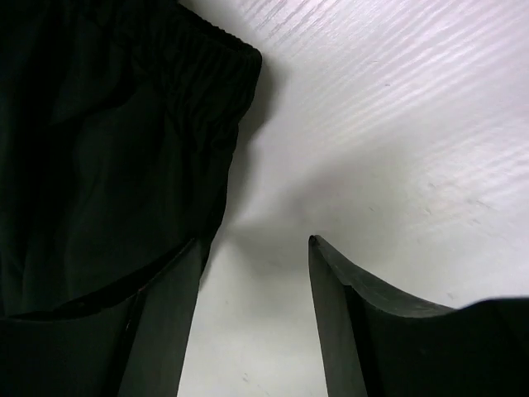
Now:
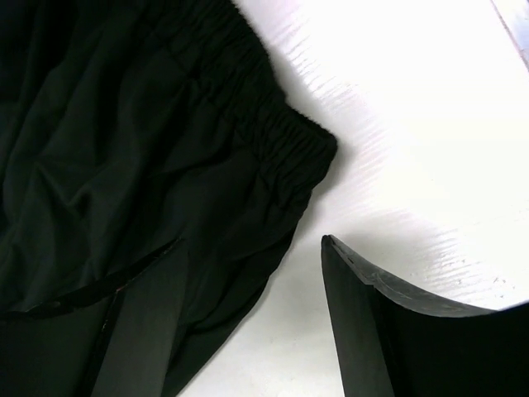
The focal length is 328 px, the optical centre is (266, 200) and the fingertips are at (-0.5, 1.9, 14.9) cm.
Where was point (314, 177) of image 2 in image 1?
[235, 106]
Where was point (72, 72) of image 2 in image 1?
out of view
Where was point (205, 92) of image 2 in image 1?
[79, 5]
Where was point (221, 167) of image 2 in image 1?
[126, 106]
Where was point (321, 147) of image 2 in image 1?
[234, 63]
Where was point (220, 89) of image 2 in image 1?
[99, 2]
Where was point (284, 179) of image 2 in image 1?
[196, 114]
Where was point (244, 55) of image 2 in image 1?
out of view
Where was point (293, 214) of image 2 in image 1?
[219, 160]
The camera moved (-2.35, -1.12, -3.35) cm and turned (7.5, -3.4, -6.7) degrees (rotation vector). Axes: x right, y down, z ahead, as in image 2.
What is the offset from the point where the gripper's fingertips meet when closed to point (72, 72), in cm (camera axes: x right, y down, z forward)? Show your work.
In image 1: out of view, so can't triangulate
Estimated depth ≈ 20.5 cm
Right of the camera ≈ -12.3 cm
Down from the camera ≈ -8.2 cm
From the fingertips = (right, down, depth) - fingertips = (-12.3, -8.2, 20.5) - (-0.5, 1.9, 14.9) = (-11.8, -10.1, 5.6) cm
Is that point where the fingertips would close? no
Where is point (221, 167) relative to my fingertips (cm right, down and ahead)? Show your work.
In image 1: (126, 106)
Lens distortion: small
With the camera's turn undone = (126, 106) rotated by (-7.5, 3.4, 6.7) degrees = (161, 139)
Shift in x = 161 - 221 = -60 px
Pixels from centre = 161 - 266 = -105 px
Depth = (focal length × move right - pixels from centre × move ahead) / shift = (328 × (-2.35) - (-105) × (-3.35)) / (-60) = (-770.8 - 351.75) / (-60) = -1122.55 / (-60) = 18.7 cm
Right of the camera = (x - centre x) × depth / focal length = (221 - 266) × 18.7 / 328 = -2.6 cm
Down from the camera = (y - centre y) × depth / focal length = (167 - 200) × 18.7 / 328 = -1.9 cm
From the fingertips = (right, down, depth) - fingertips = (-2.6, -1.9, 18.7) - (-0.5, 1.9, 14.9) = (-2.1, -3.8, 3.8) cm
Is that point where the fingertips would close? no
